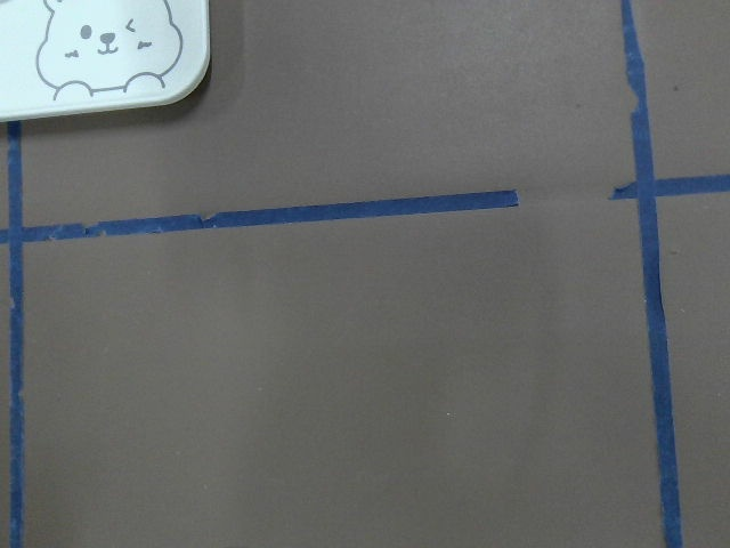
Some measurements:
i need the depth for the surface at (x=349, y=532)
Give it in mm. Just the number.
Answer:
313
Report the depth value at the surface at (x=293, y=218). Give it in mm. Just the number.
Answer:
329
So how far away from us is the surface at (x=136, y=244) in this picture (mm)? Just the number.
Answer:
340
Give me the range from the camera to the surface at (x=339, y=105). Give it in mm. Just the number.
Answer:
329
